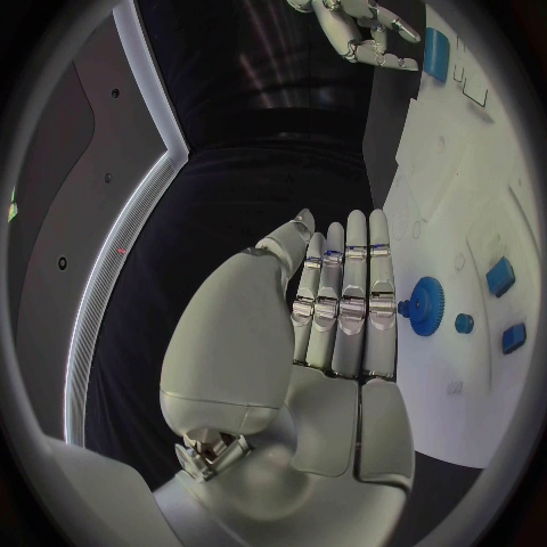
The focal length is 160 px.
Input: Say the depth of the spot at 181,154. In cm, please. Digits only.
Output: 121.4
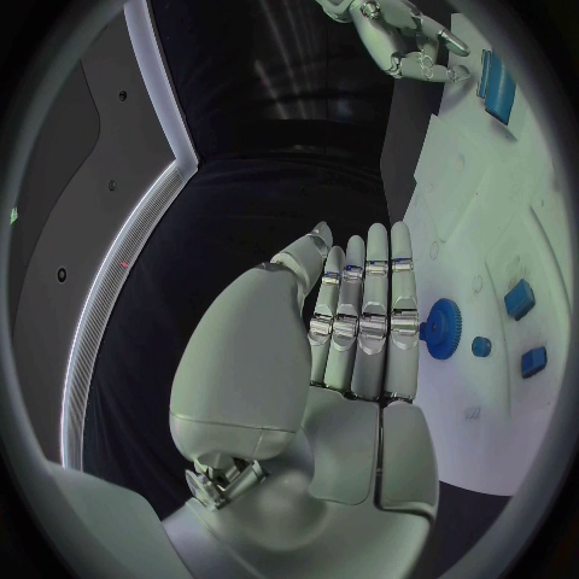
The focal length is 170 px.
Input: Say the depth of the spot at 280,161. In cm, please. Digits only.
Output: 111.2
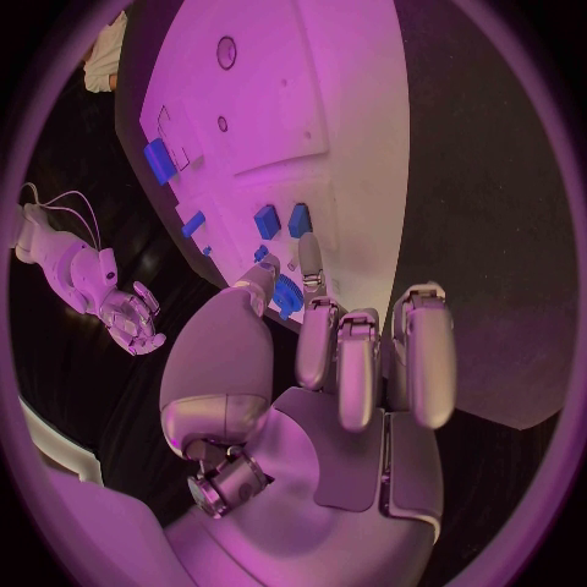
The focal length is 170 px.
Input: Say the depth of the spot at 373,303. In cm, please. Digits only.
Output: 16.3
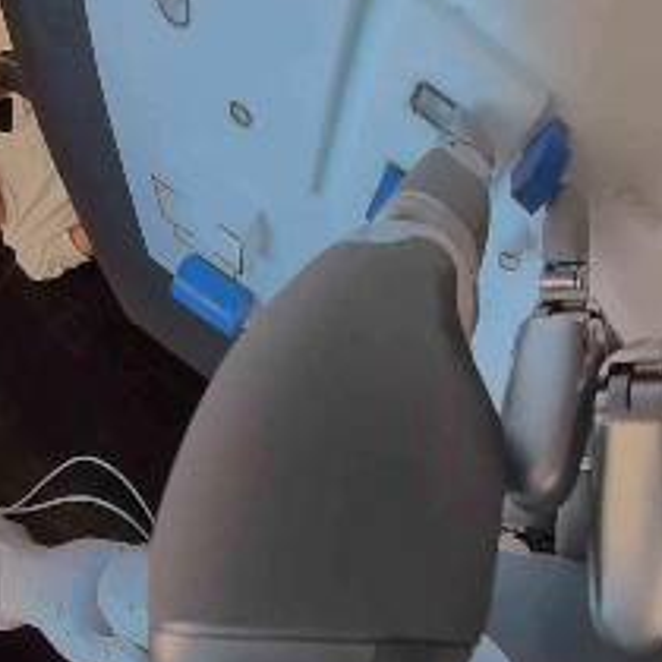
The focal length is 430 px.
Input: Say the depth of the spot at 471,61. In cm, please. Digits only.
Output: 11.4
